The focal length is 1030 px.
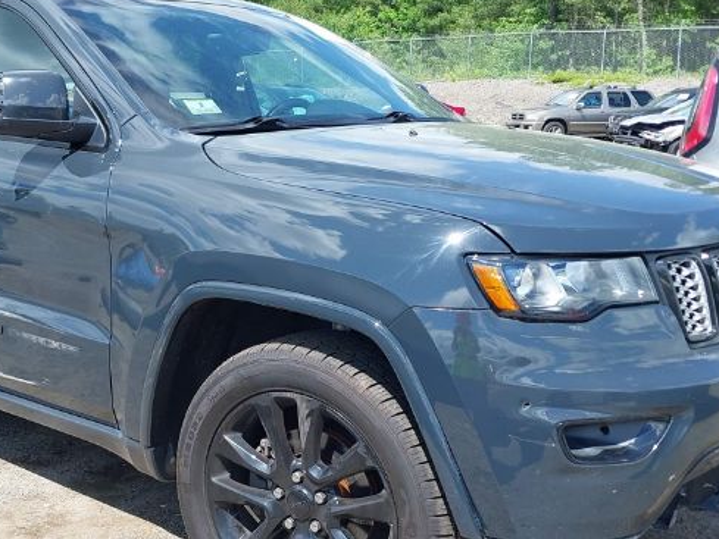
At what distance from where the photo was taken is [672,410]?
2.51m

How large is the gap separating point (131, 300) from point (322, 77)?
134 centimetres

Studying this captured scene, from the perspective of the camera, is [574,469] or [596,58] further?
[596,58]

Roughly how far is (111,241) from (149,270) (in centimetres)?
20

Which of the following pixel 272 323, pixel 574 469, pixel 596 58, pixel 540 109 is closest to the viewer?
pixel 574 469

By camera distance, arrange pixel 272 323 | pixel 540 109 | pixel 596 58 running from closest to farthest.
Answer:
pixel 272 323 < pixel 540 109 < pixel 596 58

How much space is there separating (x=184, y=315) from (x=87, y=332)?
44cm

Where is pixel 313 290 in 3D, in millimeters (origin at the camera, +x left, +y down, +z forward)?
(118, 53, 2661)

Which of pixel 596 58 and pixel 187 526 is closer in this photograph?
pixel 187 526

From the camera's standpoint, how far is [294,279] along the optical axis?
269cm

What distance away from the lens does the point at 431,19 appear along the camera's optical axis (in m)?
54.4

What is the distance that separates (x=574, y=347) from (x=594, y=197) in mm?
450

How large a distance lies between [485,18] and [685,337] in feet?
171

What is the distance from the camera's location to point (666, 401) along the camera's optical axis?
2.49m

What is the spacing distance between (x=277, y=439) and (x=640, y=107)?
25.5 m

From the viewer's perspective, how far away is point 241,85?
3.56m

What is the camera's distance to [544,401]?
2.43m

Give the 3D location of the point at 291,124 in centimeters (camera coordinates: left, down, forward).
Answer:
(23, -48, 344)

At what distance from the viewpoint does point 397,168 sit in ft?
9.34

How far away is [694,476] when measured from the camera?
267cm

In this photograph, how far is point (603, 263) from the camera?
255cm

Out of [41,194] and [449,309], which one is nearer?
[449,309]

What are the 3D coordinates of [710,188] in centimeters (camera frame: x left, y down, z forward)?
(-100, -23, 304)
